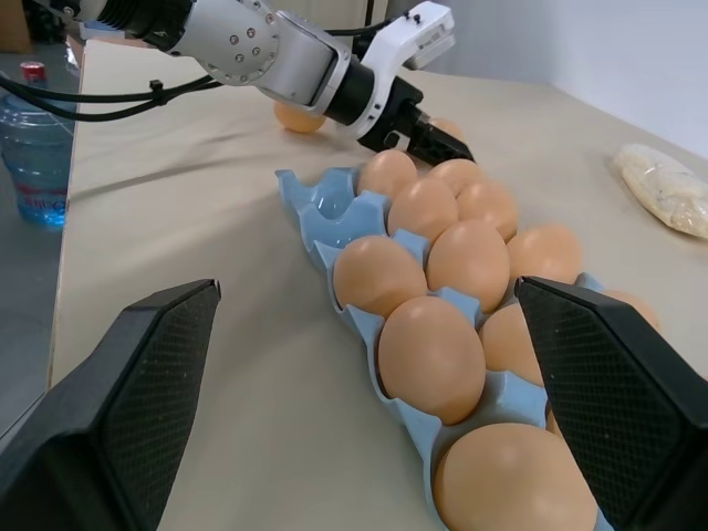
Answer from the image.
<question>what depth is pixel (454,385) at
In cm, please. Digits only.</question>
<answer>16.9</answer>
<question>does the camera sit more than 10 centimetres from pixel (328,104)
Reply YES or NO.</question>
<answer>YES</answer>
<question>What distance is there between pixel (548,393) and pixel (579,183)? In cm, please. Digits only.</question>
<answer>42.4</answer>
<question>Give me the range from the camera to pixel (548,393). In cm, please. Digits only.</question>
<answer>9.1</answer>
